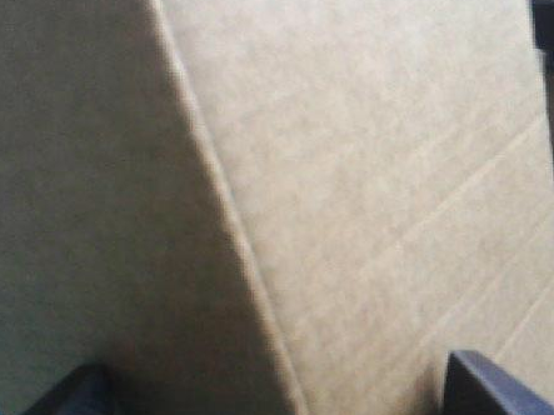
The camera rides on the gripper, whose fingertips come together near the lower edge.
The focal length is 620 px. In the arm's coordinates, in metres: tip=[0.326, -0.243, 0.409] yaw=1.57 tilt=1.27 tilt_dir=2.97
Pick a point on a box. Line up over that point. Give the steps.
Box: pixel (314, 220)
Going straight down, the gripper lands at: (278, 402)
Gap right in the image ~ -0.014 m (measured in the arm's xy plane; from this camera angle, the point appears right of the landing spot)
Gap up in the image ~ 0.005 m
Image right, in the arm's axes = (cos(yaw), sin(yaw)) = (cos(1.57), sin(1.57)) = (0.001, 1.000)
Image up, in the arm's axes = (-sin(yaw), cos(yaw)) = (-1.000, 0.001)
Move = gap right * image right + gap up * image up = -0.014 * (0.001, 1.000) + 0.005 * (-1.000, 0.001) = (-0.005, -0.014) m
Goal = tip + move = (0.326, -0.243) + (-0.005, -0.014) = (0.321, -0.257) m
Length of the move = sqrt((-0.005)**2 + (-0.014)**2) = 0.015 m
Lined up already (within 0.02 m)? 0.015 < 0.02, so yes
